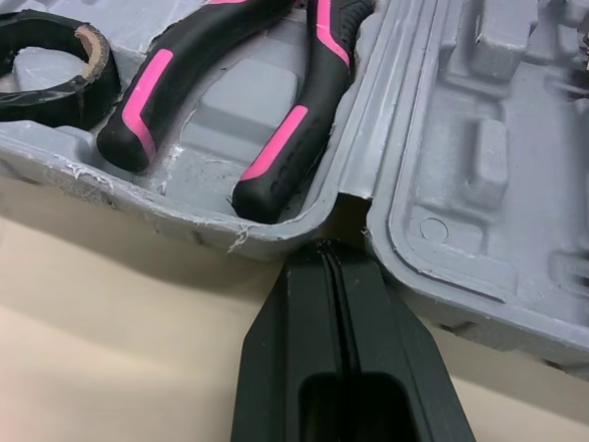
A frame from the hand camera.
the pliers at [168, 85] depth value = 104 millimeters
point [421, 75] depth from viewpoint = 113 millimeters
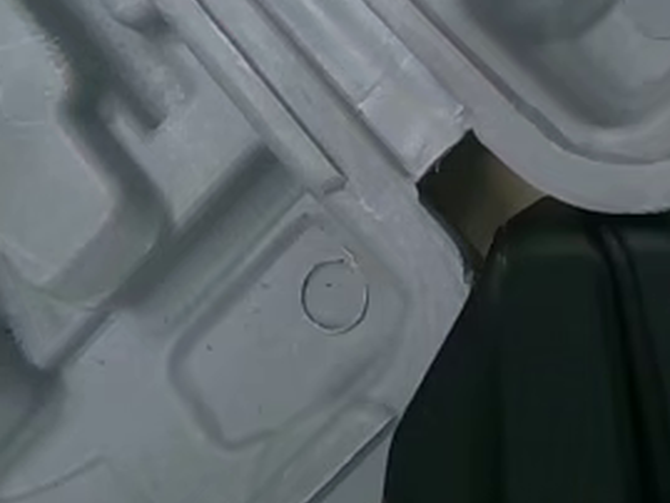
point [150, 168] depth value = 108 millimeters
the open grey tool case at [138, 3] depth from viewpoint = 107 millimeters
